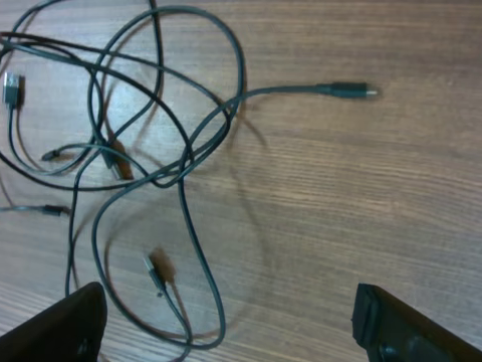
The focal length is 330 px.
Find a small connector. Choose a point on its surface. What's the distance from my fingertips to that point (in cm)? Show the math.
Where the fingertips would meet: at (234, 300), depth ≈ 9.5 cm
Small connector: at (11, 78), depth ≈ 31.8 cm
Ahead = object depth - fingertip depth = 31.8 - 9.5 = 22.3 cm
Right of the fingertips ≈ -22.0 cm
Down from the fingertips ≈ -13.5 cm
Total distance = √(ahead² + right² + down²) = √(22.3² + (-22.0)² + (-13.5)²) = 34.1 cm
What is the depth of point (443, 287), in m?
0.222
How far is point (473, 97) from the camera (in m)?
0.213
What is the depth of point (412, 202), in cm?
22.6
